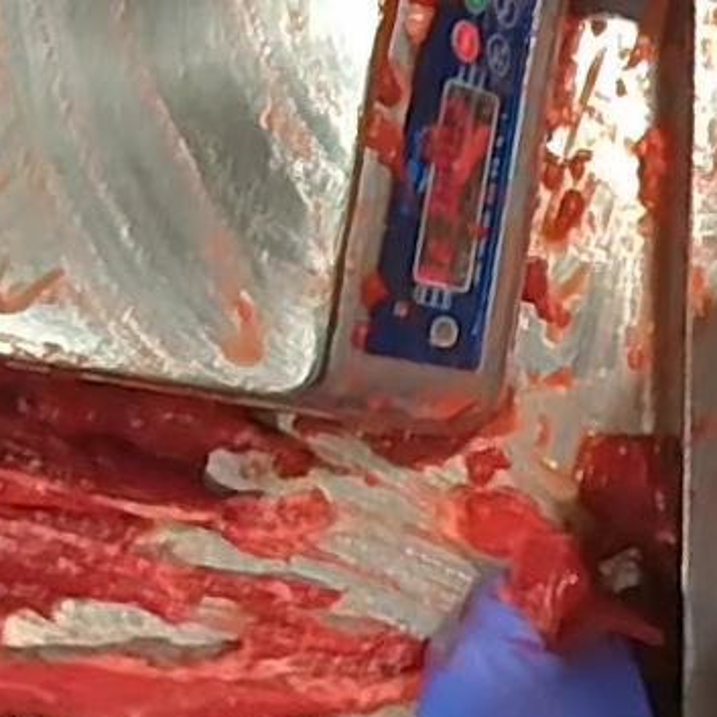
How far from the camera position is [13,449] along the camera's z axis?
0.54 meters

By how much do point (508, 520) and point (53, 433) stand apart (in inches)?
8.00

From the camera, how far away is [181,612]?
54.9cm

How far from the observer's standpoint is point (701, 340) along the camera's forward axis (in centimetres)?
48.5

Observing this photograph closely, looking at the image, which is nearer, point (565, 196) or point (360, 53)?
point (360, 53)

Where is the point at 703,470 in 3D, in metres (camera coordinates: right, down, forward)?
(0.147, 0.047, 0.484)

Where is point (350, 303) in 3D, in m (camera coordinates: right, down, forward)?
(-0.003, -0.022, 0.453)

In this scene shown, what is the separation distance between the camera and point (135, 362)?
42.6cm

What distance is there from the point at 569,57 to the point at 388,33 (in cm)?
12.7

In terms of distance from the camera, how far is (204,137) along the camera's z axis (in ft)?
1.39

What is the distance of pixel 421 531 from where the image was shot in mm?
537

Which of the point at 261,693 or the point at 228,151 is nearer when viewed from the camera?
the point at 228,151

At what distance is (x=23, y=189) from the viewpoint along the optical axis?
1.416ft

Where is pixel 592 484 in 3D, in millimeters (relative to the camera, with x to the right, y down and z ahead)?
(107, 56, 526)

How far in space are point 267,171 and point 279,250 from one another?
2.9 centimetres

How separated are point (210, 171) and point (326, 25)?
0.229 ft

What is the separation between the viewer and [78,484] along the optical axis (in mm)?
539

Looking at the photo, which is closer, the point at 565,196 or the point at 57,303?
the point at 57,303

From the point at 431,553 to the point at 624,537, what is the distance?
0.285 feet

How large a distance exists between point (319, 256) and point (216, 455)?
155 millimetres

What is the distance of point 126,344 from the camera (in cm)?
42.7
